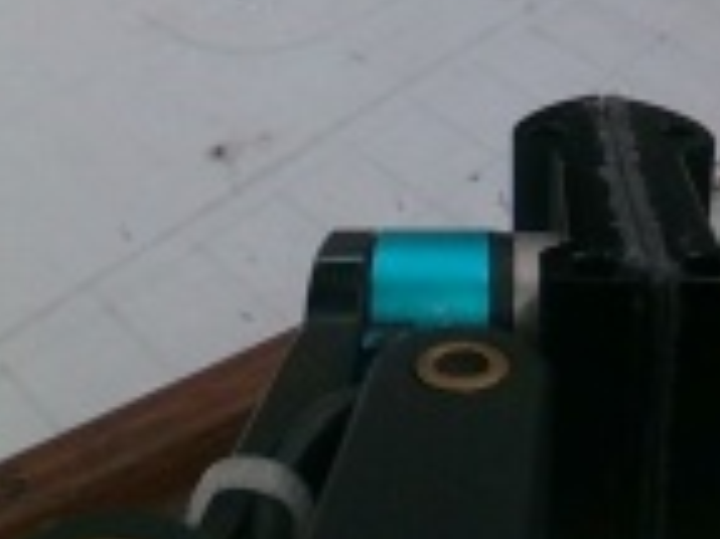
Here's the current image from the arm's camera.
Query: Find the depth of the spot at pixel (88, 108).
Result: 23.9 centimeters.
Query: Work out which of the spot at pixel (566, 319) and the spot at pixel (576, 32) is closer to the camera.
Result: The spot at pixel (566, 319).
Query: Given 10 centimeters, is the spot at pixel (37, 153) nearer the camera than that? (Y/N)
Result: N.
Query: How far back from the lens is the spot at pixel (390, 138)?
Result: 23.0 centimeters.
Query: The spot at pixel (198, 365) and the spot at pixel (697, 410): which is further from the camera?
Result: The spot at pixel (198, 365).
